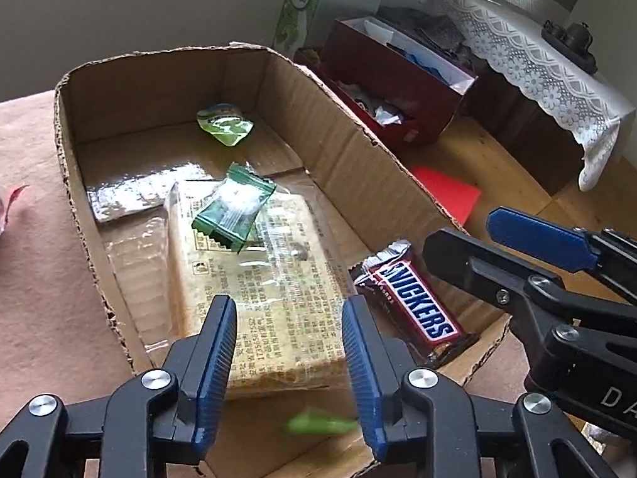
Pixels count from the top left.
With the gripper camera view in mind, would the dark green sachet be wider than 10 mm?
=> Yes.
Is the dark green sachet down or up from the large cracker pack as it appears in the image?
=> Up.
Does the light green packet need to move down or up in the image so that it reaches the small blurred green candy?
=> Down.
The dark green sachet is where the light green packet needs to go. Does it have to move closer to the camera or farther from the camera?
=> Closer.
